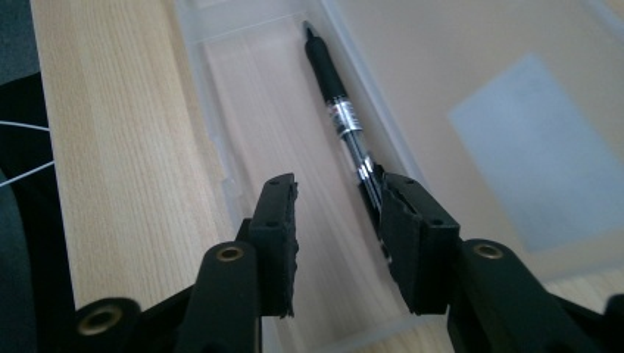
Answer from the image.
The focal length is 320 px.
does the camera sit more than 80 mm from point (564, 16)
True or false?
true
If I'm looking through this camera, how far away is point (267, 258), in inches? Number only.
2.7
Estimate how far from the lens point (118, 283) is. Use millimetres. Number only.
134
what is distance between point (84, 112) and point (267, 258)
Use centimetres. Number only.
15.2
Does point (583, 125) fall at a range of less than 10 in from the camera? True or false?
true
